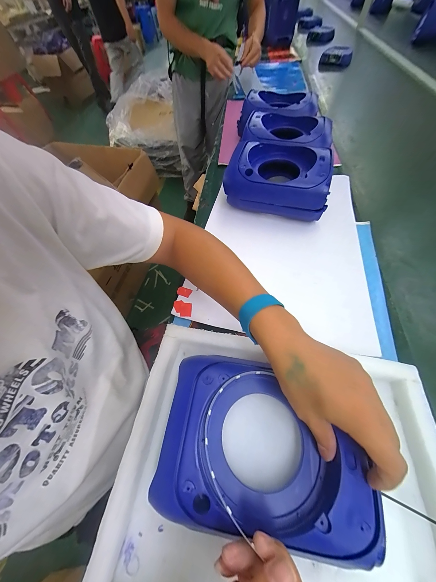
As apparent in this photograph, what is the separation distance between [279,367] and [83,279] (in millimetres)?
279

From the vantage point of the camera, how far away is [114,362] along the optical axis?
1.143 ft

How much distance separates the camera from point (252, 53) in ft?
3.014

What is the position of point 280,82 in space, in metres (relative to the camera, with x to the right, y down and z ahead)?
(0.326, -1.087, 1.051)

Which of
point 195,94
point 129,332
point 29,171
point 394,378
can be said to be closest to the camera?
point 29,171

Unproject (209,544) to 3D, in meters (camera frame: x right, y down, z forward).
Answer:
(-0.009, 0.268, 0.213)

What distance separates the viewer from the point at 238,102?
921mm

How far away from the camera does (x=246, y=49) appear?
890mm

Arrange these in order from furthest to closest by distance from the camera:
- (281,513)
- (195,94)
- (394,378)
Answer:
(195,94) → (394,378) → (281,513)

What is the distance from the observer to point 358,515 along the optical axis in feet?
0.604

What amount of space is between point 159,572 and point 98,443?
0.157m

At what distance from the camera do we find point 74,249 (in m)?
0.236

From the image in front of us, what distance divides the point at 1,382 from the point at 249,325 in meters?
0.242

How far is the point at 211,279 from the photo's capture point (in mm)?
275

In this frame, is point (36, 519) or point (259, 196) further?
point (259, 196)

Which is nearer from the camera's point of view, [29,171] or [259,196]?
[29,171]

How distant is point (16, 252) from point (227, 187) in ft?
1.286

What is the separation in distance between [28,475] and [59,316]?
167 millimetres

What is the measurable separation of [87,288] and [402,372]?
45.4 centimetres

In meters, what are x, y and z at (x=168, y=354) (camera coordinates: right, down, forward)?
(-0.072, 0.093, 0.292)

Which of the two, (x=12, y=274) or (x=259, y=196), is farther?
(x=259, y=196)

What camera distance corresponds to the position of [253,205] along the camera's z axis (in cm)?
46.8

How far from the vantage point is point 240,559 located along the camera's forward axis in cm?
15.9
